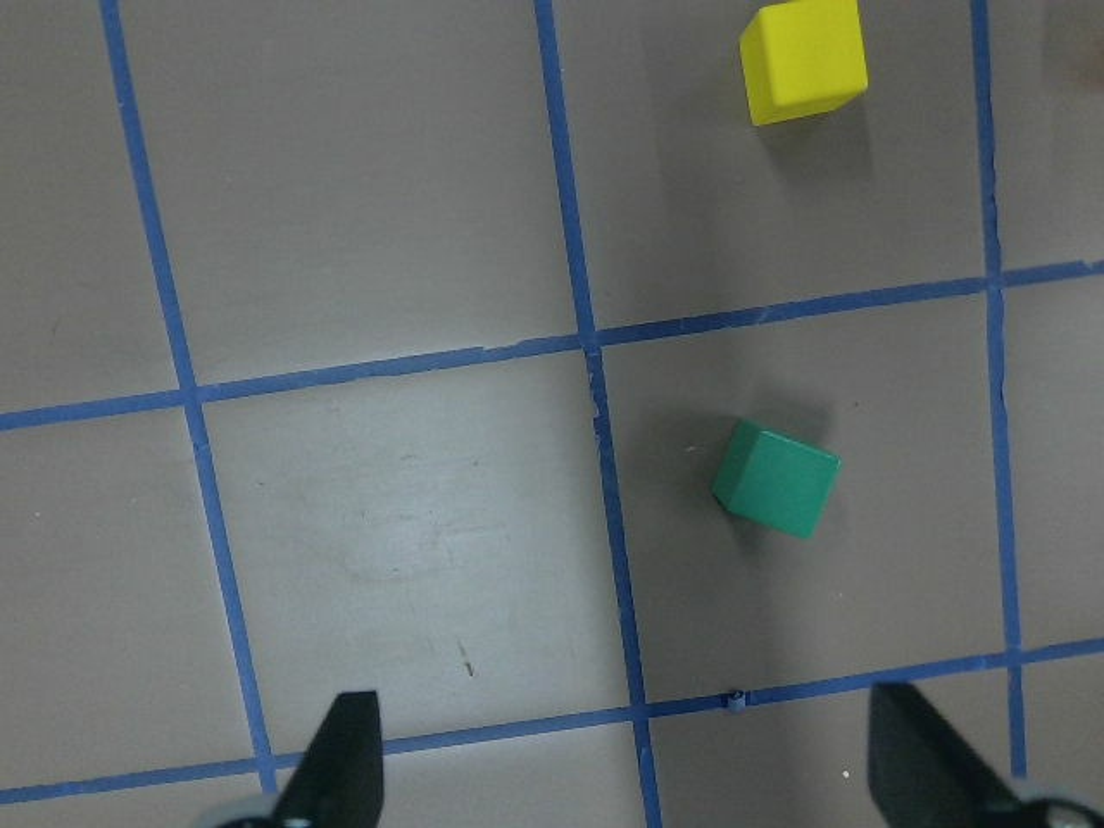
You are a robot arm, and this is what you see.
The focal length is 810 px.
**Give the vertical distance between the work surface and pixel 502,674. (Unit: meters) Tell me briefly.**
Its height is 0.000 m.

